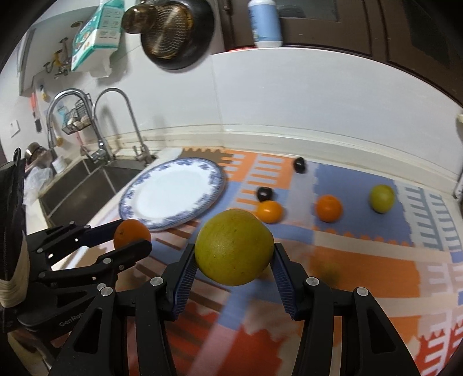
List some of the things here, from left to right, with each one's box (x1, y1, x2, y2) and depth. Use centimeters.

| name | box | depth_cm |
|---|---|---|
| metal faucet | [47, 88, 114, 162] | 54.3 |
| metal faucet | [91, 87, 153, 165] | 46.2 |
| blue and white plate | [119, 158, 225, 231] | 32.5 |
| small black fruit | [256, 187, 273, 202] | 26.9 |
| small black fruit | [293, 157, 306, 174] | 31.7 |

